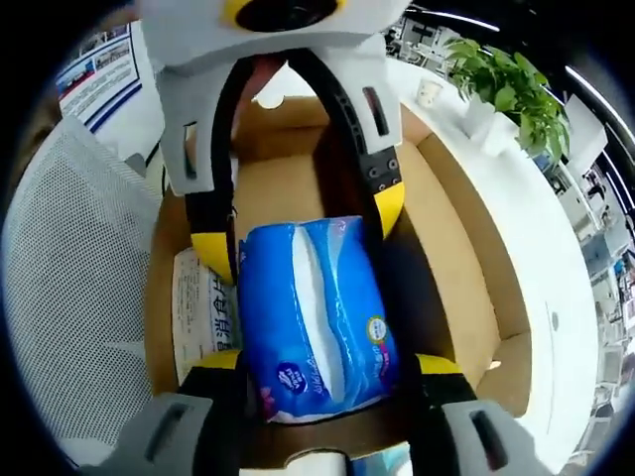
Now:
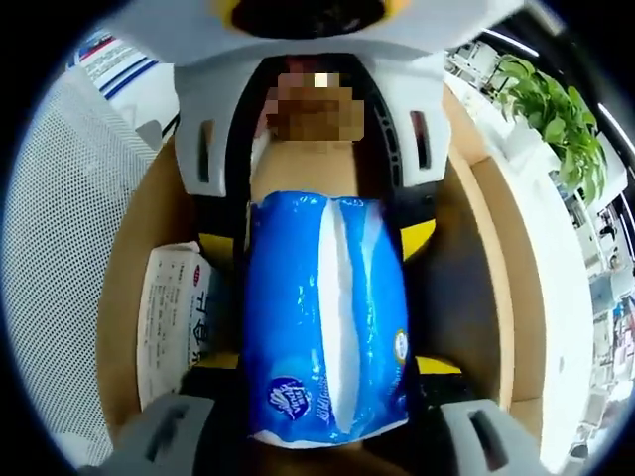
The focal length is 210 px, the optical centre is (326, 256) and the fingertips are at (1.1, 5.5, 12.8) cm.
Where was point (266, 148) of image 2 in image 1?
[243, 169]
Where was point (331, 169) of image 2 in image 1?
[297, 177]
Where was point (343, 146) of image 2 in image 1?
[304, 155]
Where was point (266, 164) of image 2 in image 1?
[245, 182]
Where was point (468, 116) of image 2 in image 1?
[419, 105]
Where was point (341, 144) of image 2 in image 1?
[304, 155]
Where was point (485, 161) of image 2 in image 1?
[429, 137]
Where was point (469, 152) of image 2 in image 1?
[413, 134]
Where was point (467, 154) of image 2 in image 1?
[413, 135]
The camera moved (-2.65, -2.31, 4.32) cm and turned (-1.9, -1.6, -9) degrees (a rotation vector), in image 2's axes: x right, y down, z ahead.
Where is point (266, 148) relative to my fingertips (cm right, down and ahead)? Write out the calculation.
Match in image 1: (243, 169)
Lens distortion: too large to triangulate
Depth by eye: about 18.6 cm
Right of the camera: about -6.1 cm
Down from the camera: about -11.0 cm
Offset = (right, down, depth) - fingertips = (-6.1, -11.0, 18.6) - (1.1, 5.5, 12.8) = (-7.2, -16.5, 5.8) cm
Between the fingers? no
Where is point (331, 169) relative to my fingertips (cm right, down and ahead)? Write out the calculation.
Match in image 1: (297, 177)
Lens distortion: too large to triangulate
Depth by eye: about 18.7 cm
Right of the camera: about 0.5 cm
Down from the camera: about -8.3 cm
Offset = (right, down, depth) - fingertips = (0.5, -8.3, 18.7) - (1.1, 5.5, 12.8) = (-0.6, -13.8, 5.9) cm
Between the fingers? no
